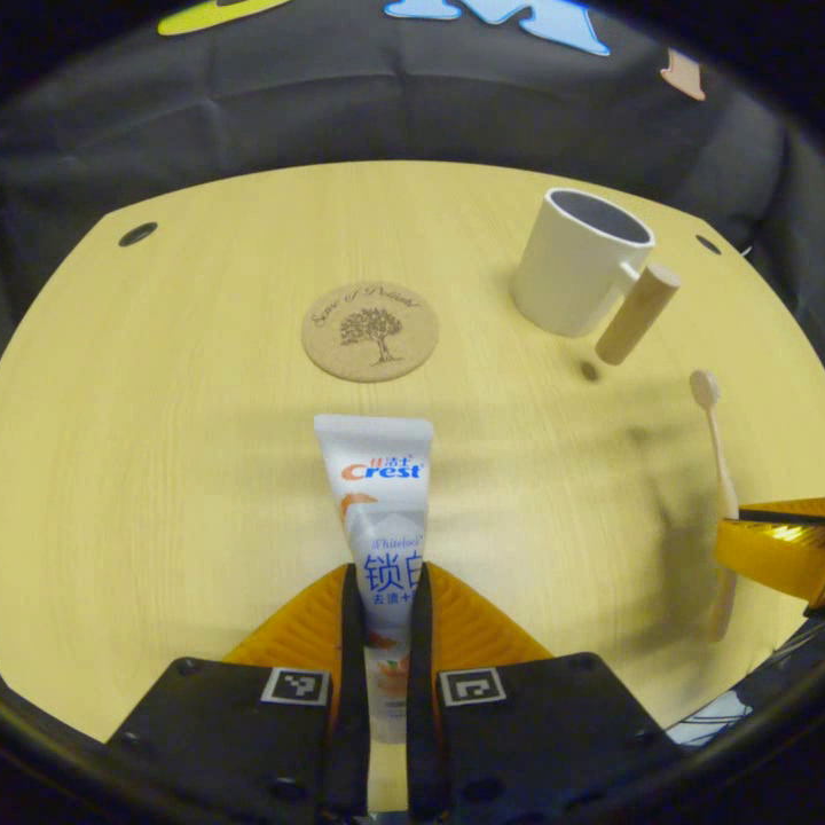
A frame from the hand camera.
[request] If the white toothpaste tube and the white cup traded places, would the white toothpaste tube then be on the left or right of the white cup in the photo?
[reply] right
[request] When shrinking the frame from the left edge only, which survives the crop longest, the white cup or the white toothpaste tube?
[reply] the white cup
